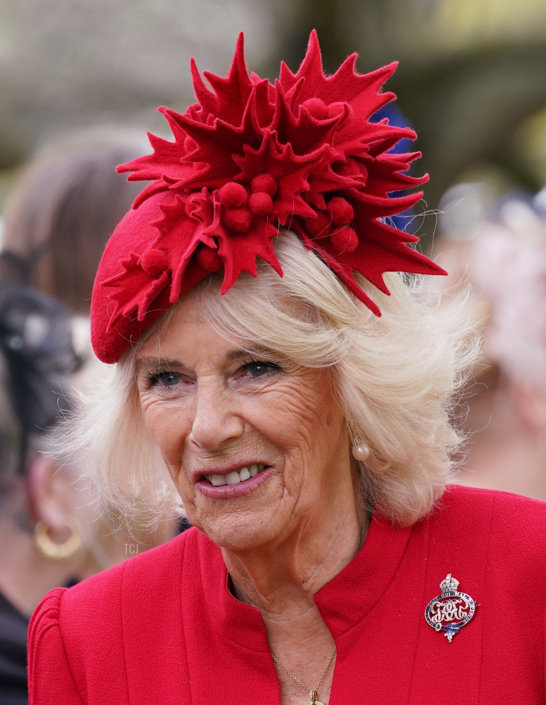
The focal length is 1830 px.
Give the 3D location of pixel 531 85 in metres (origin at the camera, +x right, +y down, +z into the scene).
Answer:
(2.55, -2.63, 18.02)

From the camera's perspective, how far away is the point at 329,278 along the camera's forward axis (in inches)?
176

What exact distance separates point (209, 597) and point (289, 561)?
43 cm

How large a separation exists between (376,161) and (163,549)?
165cm

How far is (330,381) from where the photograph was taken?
470 cm

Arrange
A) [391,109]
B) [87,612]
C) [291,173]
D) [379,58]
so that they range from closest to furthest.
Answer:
[291,173] < [87,612] < [391,109] < [379,58]

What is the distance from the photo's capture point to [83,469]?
249 inches

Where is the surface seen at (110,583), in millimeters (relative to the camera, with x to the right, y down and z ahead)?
(-482, 685, 5426)

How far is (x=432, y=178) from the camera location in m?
18.1

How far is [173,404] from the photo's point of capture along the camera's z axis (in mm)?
4621

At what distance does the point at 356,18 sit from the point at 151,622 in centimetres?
1218

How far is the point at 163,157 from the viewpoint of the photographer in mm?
4508

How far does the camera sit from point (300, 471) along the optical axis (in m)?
4.56

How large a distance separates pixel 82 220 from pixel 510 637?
15.8 feet

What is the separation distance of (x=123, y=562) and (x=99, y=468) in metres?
0.29

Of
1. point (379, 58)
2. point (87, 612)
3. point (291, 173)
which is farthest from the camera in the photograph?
point (379, 58)

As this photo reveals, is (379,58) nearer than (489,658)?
No

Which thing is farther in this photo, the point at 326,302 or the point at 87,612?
the point at 87,612

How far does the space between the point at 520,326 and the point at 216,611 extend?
217 inches

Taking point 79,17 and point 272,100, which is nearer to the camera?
point 272,100

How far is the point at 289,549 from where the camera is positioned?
15.8ft

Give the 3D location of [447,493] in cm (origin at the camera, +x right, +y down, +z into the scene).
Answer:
(48, 39, 508)

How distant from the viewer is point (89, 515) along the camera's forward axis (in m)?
7.41
